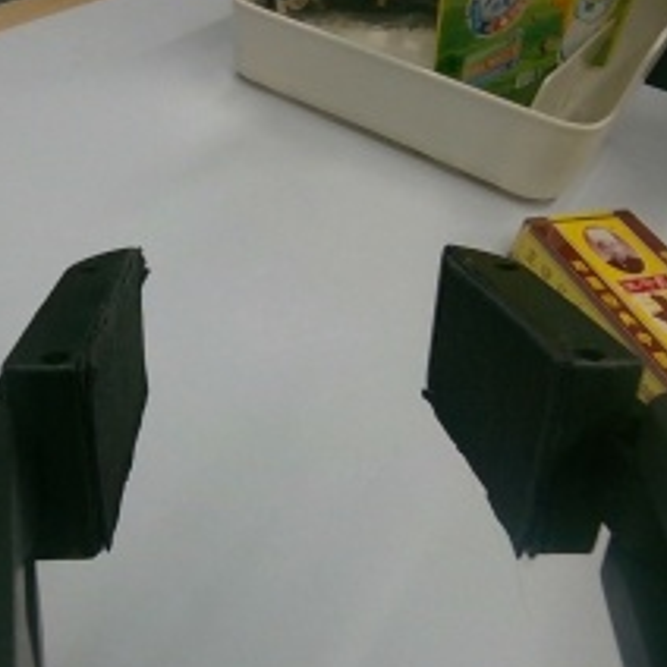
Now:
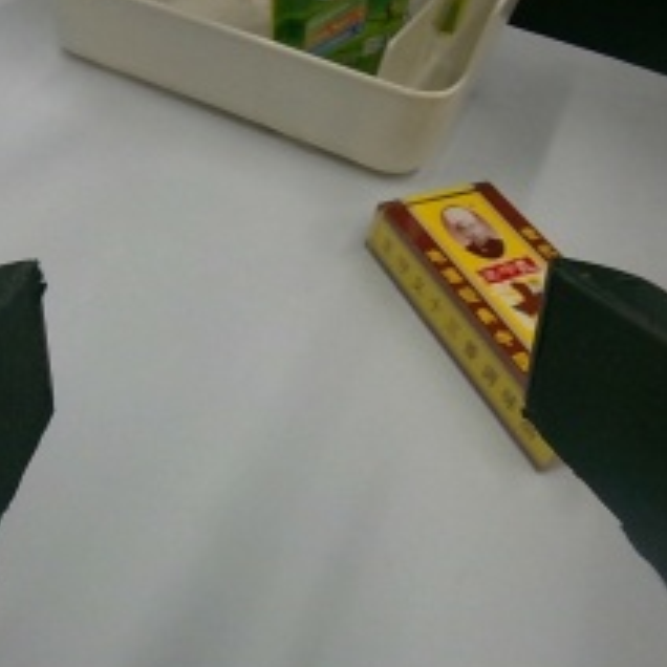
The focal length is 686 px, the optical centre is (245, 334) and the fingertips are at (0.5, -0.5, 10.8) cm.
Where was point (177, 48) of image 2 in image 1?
[343, 76]
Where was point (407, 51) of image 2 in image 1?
[560, 86]
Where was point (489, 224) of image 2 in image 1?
[629, 245]
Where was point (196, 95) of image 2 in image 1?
[353, 119]
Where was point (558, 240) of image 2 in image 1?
out of view
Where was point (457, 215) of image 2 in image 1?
[599, 235]
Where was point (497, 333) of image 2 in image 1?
[639, 334]
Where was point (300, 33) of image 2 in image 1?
[458, 67]
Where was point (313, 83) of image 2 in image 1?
[467, 111]
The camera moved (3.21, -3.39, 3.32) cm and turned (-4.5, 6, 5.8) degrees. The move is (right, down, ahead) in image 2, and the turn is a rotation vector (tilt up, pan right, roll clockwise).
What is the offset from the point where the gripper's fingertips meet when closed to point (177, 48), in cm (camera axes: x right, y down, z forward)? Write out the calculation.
In image 1: (343, 76)
Lens distortion: small
Without the rotation = (343, 76) rotated by (4.5, -6, -5.8) degrees = (243, 10)
Parallax in x = 243 - 177 = 66 px
Pixels from centre = 243 - 245 = -2 px
Depth = (focal length × move right - pixels from centre × move ahead) / parallax = (686 × 3.21 - (-2) × 3.32) / 66 = (2202.06 - (-6.64)) / 66 = 2208.7 / 66 = 33.5 cm
Right of the camera = (x - centre x) × depth / focal length = (177 - 245) × 33.5 / 686 = -3.3 cm
Down from the camera = (y - centre y) × depth / focal length = (48 - 334) × 33.5 / 686 = -14.0 cm
From the fingertips = (right, down, depth) - fingertips = (-3.3, -14.0, 33.5) - (0.5, -0.5, 10.8) = (-3.8, -13.5, 22.7) cm
Would the fingertips close on that exact spot? no
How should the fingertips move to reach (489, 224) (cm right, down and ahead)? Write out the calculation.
In image 1: (629, 245)
Lens distortion: small
Without the rotation = (629, 245) rotated by (4.5, -6, -5.8) degrees = (532, 162)
Parallax in y = 162 - 224 = -62 px
Pixels from centre = 162 - 334 = -172 px
Depth = (focal length × move down - pixels from centre × move ahead) / parallax = (686 × (-3.39) - (-172) × 3.32) / (-62) = (-2325.54 - (-571.04)) / (-62) = -1754.5 / (-62) = 28.3 cm
Right of the camera = (x - centre x) × depth / focal length = (489 - 245) × 28.3 / 686 = 10.1 cm
Down from the camera = (y - centre y) × depth / focal length = (224 - 334) × 28.3 / 686 = -4.5 cm
From the fingertips = (right, down, depth) - fingertips = (10.1, -4.5, 28.3) - (0.5, -0.5, 10.8) = (9.6, -4.0, 17.5) cm
Would the fingertips close on that exact spot? no
